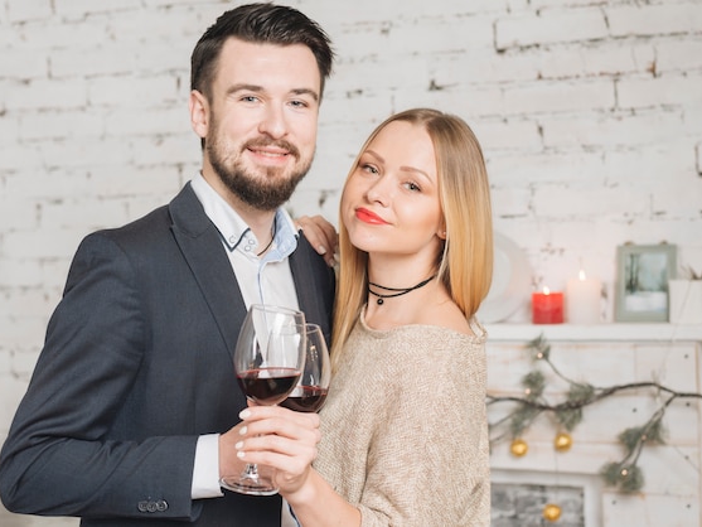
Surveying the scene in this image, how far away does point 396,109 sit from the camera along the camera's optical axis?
3.14 m

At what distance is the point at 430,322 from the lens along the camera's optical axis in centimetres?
161

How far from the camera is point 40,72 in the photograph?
137 inches

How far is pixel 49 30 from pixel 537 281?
6.98ft

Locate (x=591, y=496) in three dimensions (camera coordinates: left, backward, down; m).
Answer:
(-0.82, -2.99, 0.79)

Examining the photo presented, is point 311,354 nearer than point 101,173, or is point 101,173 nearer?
point 311,354

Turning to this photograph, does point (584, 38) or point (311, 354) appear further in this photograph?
point (584, 38)

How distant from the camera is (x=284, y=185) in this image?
1727mm

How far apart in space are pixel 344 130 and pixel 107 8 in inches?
42.7

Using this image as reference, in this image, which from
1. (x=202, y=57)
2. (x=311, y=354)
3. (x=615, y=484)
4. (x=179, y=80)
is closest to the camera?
(x=311, y=354)

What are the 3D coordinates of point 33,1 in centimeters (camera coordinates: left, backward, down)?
(126, -350, -104)

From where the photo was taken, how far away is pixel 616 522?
2885 millimetres

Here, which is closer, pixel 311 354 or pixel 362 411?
pixel 311 354

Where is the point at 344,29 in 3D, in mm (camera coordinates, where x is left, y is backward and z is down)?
(23, -3170, -842)

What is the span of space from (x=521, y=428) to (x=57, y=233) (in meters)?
1.92

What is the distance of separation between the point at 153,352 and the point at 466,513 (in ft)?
2.06

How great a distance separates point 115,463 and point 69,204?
2.26 metres

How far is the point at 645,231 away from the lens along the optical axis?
2.95 meters

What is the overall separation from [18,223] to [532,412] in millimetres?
2114

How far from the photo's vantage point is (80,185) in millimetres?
3430

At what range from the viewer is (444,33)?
3.10 metres

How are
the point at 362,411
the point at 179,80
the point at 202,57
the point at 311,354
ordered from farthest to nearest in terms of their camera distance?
the point at 179,80 → the point at 202,57 → the point at 362,411 → the point at 311,354

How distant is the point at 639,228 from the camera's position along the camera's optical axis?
9.69 ft
